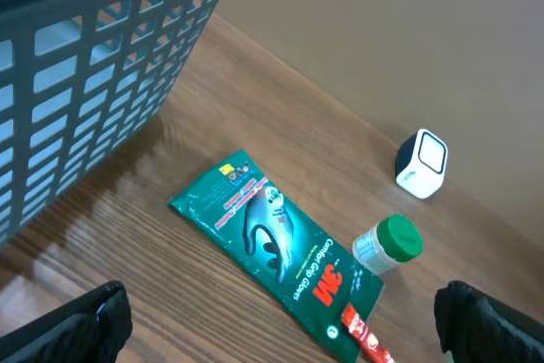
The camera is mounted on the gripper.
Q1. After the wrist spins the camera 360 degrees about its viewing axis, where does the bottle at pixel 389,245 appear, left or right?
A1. right

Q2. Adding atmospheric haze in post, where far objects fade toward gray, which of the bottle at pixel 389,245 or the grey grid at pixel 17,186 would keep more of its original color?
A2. the grey grid

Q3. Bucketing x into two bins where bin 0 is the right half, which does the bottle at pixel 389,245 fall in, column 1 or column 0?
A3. column 0

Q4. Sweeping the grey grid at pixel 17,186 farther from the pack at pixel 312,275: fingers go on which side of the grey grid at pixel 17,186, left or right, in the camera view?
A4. right

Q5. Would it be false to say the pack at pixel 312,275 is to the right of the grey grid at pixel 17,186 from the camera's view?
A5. no

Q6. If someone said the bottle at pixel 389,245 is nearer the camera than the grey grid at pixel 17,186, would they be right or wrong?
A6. wrong

